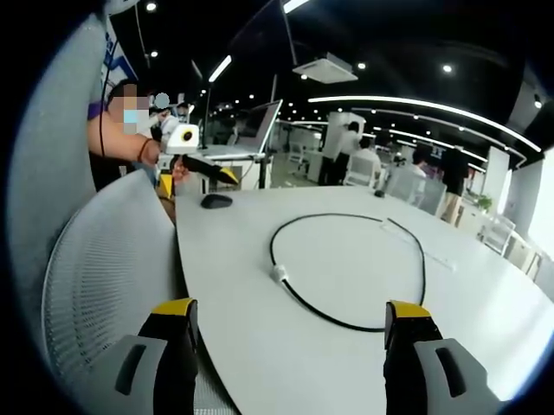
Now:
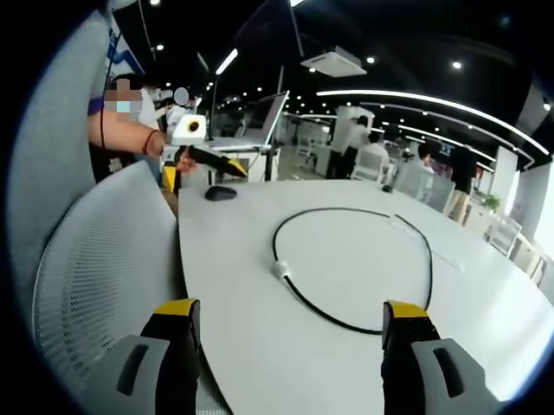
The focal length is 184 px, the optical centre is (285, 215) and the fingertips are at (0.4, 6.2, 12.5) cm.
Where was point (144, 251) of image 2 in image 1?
[144, 256]
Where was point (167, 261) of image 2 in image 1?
[167, 267]
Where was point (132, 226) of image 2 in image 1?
[133, 233]
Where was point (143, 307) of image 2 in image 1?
[147, 310]
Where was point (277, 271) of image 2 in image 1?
[276, 275]
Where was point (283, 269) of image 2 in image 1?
[281, 273]
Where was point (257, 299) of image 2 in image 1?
[257, 302]
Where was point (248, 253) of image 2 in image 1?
[245, 259]
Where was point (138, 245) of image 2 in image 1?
[140, 252]
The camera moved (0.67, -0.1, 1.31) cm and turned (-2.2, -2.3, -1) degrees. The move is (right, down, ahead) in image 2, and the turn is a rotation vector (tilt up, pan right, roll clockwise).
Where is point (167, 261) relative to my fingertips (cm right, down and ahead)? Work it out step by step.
Same point in image 1: (167, 267)
Lens distortion: large, but it has little effect on this depth
Without the rotation = (167, 267) rotated by (2.2, 2.3, 1) degrees = (177, 256)
Disparity in x = 177 - 167 = 10 px
Pixels from centre = 177 - 285 = -108 px
Depth = (focal length * move right - pixels from centre * move ahead) / disparity = (184 * 0.67 - (-108) * 1.31) / 10 = (123.28 - (-141.48)) / 10 = 264.76 / 10 = 26.5 cm
Right of the camera: about -20.5 cm
Down from the camera: about 8.1 cm
From the fingertips = (right, down, depth) - fingertips = (-20.5, 8.1, 26.5) - (0.4, 6.2, 12.5) = (-20.9, 1.9, 14.0) cm
Between the fingers? no
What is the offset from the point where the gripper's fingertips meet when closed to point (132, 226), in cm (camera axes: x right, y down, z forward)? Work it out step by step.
Same point in image 1: (133, 233)
Lens distortion: too large to triangulate
Depth by eye: about 20.6 cm
Right of the camera: about -23.2 cm
Down from the camera: about 1.8 cm
From the fingertips = (right, down, depth) - fingertips = (-23.2, 1.8, 20.6) - (0.4, 6.2, 12.5) = (-23.6, -4.4, 8.1) cm
Between the fingers? no
